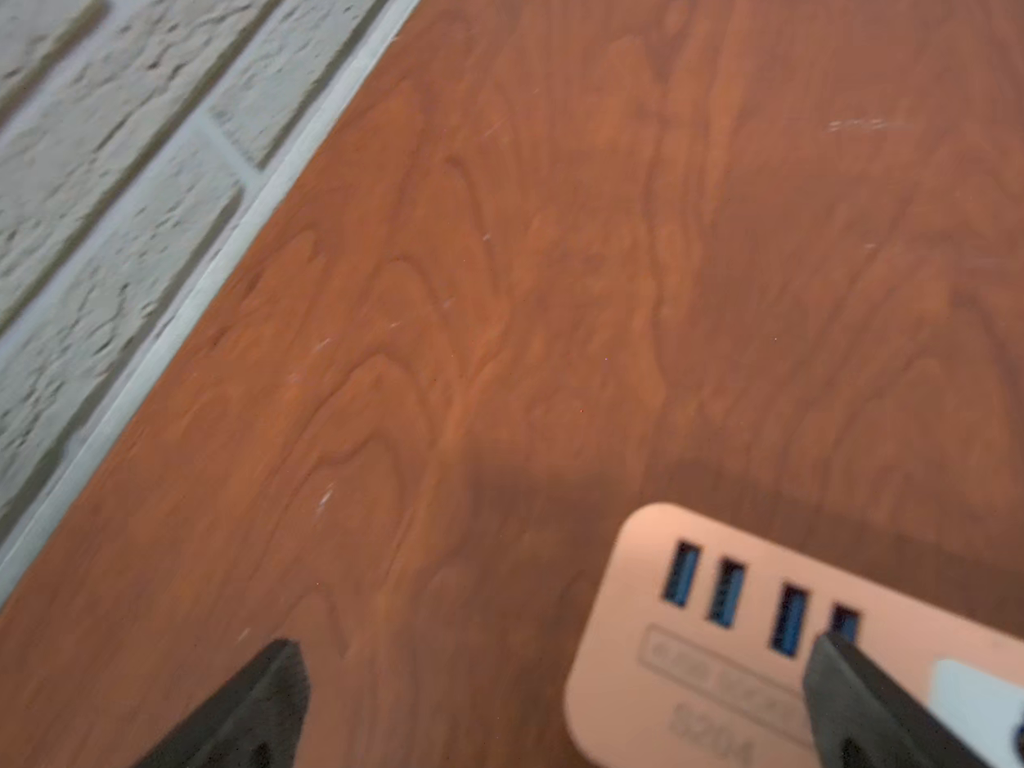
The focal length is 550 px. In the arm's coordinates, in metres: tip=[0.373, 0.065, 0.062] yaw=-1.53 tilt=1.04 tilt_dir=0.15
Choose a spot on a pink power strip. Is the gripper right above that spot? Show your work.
Pink power strip: at (722, 684)
Going straight down, the gripper lands at: (581, 661)
Error right in the image ≈ 0.027 m
Error up in the image ≈ -0.004 m
Image right, in the arm's axes = (cos(yaw), sin(yaw)) = (cos(-1.53), sin(-1.53)) = (0.041, -0.999)
Image up, in the arm's axes = (-sin(yaw), cos(yaw)) = (0.999, 0.041)
Move = error right × image right + error up × image up = 0.027 × (0.041, -0.999) + (-0.004) × (0.999, 0.041) = (-0.003, -0.027) m
New position = tip + move = (0.373, 0.065) + (-0.003, -0.027) = (0.370, 0.038) m
Length of the move = √((-0.003)² + (-0.027)²) = 0.027 m
Lined up (within 0.02 m)? 0.027 ≥ 0.02, so no
